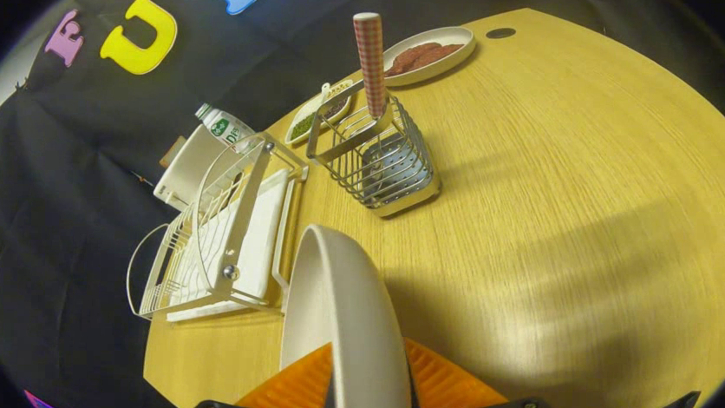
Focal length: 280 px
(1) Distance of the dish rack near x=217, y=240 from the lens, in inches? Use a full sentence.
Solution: The distance from the camera to the dish rack near x=217, y=240 is 18.7 in.
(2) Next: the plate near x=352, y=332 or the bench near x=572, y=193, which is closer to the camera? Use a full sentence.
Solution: In this photo, of the plate near x=352, y=332 and the bench near x=572, y=193, the one closer to the camera is the plate.
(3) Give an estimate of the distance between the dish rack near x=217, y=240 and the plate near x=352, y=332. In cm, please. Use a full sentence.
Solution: The distance separating the dish rack near x=217, y=240 and the plate near x=352, y=332 is roughly 47.5 cm.
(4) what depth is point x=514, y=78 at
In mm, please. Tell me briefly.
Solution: Looking through the camera, point x=514, y=78 is about 290 mm away.
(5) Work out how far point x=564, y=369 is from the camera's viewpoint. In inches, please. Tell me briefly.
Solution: The distance from the camera to point x=564, y=369 is 3.8 in.
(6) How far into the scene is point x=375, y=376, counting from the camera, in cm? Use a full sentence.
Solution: In this image, the depth of point x=375, y=376 is roughly 7.1 cm.
